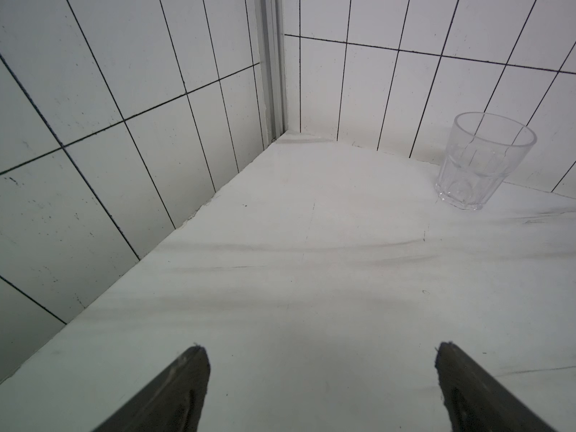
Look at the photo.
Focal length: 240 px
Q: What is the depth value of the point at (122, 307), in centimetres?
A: 21.6 cm
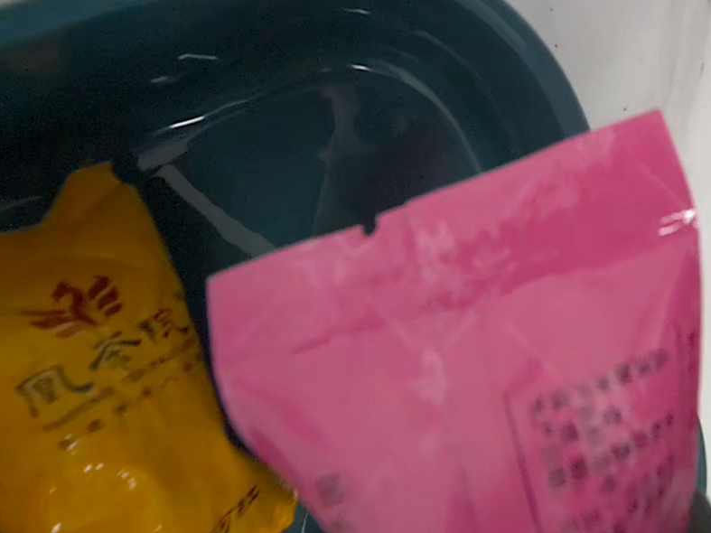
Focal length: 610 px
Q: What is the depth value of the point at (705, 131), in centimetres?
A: 17.3 cm
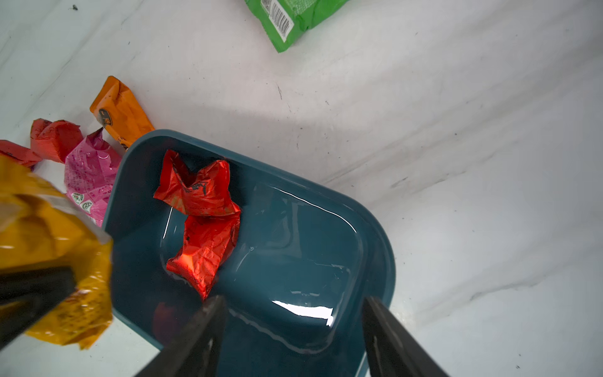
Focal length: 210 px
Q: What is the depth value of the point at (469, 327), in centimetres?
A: 17.5 cm
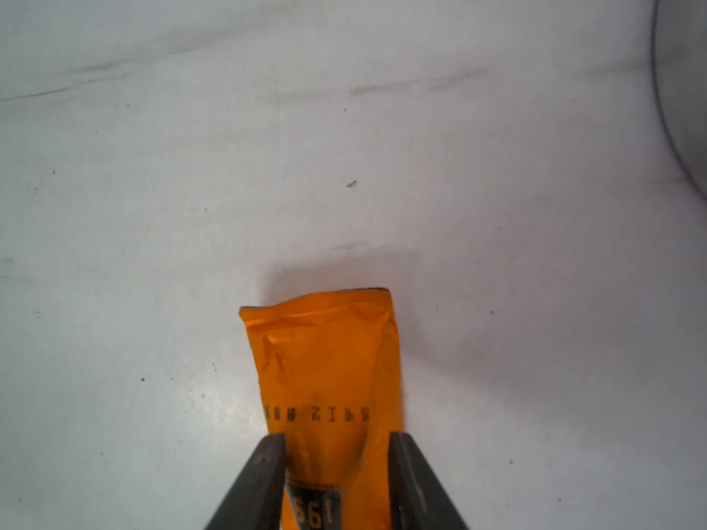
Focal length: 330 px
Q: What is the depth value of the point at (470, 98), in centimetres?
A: 11.4 cm
